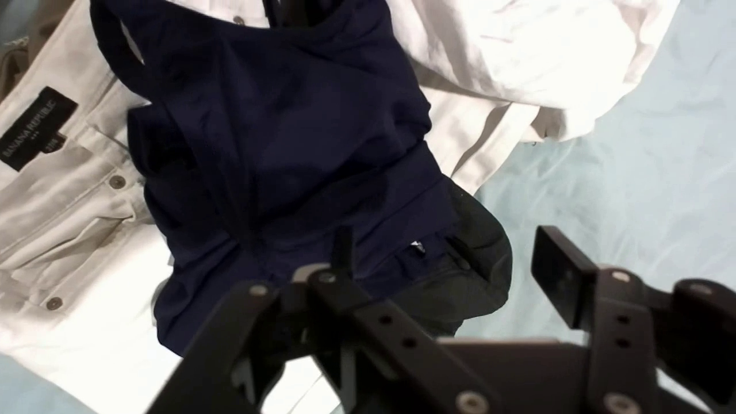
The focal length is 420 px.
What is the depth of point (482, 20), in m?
0.294
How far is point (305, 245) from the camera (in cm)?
26.1
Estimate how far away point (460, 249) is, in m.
0.392
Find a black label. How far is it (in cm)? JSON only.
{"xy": [37, 130], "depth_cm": 26.5}
